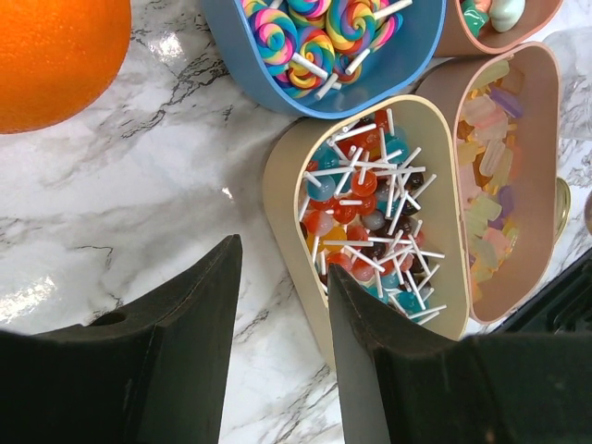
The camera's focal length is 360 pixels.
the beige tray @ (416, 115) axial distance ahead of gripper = 86 millimetres.
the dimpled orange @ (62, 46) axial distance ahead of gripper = 9 millimetres.
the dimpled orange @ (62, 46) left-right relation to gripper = Left.
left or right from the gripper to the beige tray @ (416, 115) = Right.
